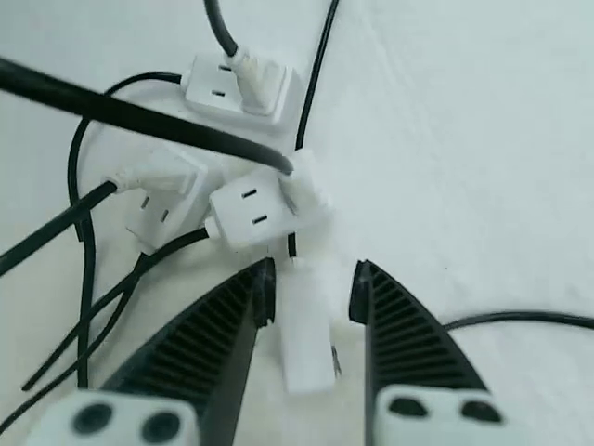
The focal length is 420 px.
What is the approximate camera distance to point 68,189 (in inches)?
9.32

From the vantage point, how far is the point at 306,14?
202mm

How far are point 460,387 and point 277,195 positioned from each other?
106 millimetres

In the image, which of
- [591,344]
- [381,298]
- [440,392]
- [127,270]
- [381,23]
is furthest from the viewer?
[127,270]

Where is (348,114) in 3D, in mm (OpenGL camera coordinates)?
(27, 47, -196)

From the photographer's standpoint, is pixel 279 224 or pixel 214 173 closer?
pixel 279 224

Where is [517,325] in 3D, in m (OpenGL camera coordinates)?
(0.094, -0.046, -0.177)

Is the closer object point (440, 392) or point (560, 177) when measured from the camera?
point (440, 392)

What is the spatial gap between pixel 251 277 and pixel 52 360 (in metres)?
0.176

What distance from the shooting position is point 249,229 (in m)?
0.174

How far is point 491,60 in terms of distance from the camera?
0.179 metres

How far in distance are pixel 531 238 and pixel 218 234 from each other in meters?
0.131

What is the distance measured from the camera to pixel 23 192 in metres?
0.249

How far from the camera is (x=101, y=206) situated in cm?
23.4

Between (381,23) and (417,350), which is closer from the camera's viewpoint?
(417,350)

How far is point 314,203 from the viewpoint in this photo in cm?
17.2

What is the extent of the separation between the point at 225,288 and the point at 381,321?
1.74 inches

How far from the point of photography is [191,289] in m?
0.218

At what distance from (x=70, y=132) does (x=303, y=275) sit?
0.532ft

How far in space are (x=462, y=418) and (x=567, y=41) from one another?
16.7 centimetres

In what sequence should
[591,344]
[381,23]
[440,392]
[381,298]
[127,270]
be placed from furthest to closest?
[127,270]
[381,23]
[591,344]
[381,298]
[440,392]

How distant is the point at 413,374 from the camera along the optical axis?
0.285 ft

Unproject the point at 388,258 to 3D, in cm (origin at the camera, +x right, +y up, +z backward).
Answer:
(4.4, -1.9, -19.1)
